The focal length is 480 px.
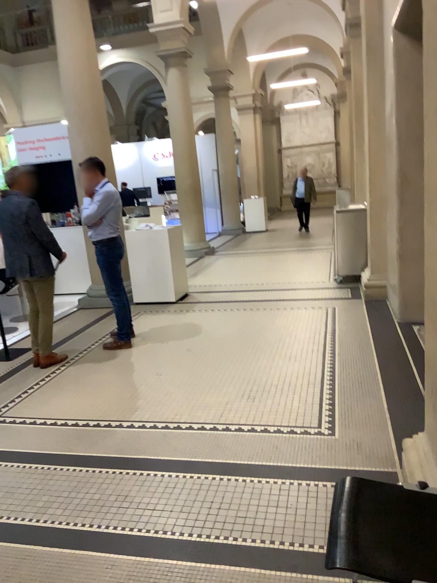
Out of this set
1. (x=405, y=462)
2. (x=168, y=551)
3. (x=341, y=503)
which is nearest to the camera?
(x=341, y=503)

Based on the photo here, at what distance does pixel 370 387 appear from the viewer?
3.39m

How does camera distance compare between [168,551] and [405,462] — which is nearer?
[168,551]

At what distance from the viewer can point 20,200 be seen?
13.4 feet

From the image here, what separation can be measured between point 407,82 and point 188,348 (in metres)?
3.24

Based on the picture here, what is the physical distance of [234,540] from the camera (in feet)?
6.74

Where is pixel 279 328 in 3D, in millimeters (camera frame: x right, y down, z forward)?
(604, 380, 4828)

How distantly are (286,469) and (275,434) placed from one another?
1.19 ft

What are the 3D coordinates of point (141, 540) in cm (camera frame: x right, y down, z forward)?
(-34, 108, 210)

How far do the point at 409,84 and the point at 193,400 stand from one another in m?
3.58

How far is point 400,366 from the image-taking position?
3688mm

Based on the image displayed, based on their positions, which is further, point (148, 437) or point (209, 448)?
point (148, 437)

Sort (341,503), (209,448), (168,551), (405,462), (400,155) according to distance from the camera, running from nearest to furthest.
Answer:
1. (341,503)
2. (168,551)
3. (405,462)
4. (209,448)
5. (400,155)

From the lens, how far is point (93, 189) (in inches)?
177

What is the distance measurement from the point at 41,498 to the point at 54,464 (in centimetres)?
32

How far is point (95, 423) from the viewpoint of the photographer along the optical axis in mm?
3205

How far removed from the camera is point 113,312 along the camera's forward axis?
477 centimetres

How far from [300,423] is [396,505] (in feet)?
4.73

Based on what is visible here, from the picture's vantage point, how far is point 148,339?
4.93 metres

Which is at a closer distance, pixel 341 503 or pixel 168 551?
pixel 341 503

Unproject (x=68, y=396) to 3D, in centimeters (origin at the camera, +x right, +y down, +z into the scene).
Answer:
(-116, 81, 370)

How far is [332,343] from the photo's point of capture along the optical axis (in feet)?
14.1

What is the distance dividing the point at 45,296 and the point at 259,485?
2.68 meters
